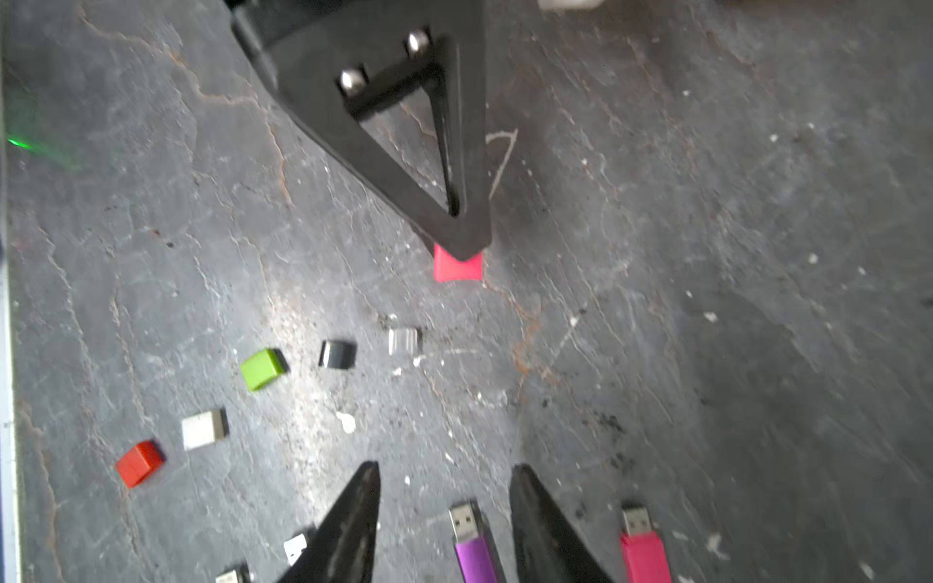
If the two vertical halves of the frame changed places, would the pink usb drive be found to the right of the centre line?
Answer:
no
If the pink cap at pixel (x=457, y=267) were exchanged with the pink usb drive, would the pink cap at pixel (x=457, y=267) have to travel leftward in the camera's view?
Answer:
no
